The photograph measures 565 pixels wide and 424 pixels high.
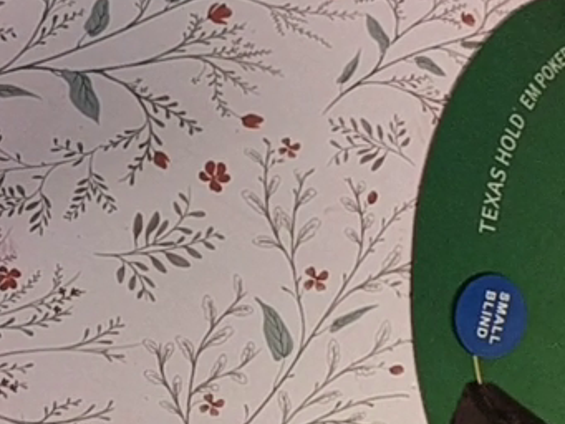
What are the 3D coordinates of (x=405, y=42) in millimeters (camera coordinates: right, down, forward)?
(81, -108, 350)

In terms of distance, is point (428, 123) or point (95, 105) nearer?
point (95, 105)

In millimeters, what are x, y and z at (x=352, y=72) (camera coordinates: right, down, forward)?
(44, -85, 338)

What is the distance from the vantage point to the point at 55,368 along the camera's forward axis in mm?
272

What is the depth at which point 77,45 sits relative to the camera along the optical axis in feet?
1.024

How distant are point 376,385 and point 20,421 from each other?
0.623 feet

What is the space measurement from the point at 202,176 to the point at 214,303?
7.0 centimetres

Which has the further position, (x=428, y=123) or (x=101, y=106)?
(x=428, y=123)

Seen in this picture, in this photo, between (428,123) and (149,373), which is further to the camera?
(428,123)

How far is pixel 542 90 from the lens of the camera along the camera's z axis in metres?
0.360

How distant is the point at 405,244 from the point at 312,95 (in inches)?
4.05

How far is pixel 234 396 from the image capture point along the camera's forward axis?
0.935 feet

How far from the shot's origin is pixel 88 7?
1.047 feet

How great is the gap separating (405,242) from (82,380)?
191 mm

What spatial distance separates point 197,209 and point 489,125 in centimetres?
19.2

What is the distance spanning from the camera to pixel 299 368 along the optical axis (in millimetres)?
294

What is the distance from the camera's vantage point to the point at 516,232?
33.1cm

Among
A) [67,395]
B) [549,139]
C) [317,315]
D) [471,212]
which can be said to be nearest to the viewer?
[67,395]

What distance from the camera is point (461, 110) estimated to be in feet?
1.129

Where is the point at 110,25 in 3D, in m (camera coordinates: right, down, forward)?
(-0.104, -0.113, 0.319)

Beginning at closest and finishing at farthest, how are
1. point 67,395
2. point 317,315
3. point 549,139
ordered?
point 67,395 < point 317,315 < point 549,139

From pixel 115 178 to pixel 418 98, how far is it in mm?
189

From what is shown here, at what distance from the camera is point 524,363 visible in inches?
12.35
